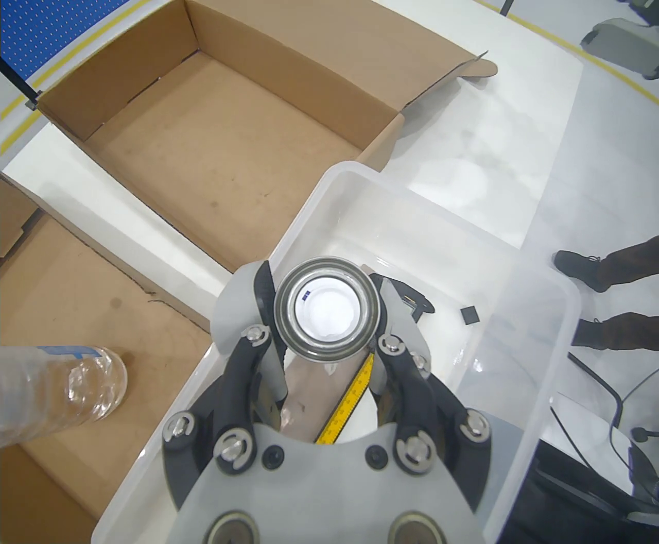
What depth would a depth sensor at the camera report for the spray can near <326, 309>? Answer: 97 mm
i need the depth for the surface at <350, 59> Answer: 253 mm
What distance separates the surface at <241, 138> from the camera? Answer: 290 mm
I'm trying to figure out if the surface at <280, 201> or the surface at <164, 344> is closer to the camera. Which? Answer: the surface at <164, 344>
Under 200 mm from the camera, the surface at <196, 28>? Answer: nope
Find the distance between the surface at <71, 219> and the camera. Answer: 259 mm
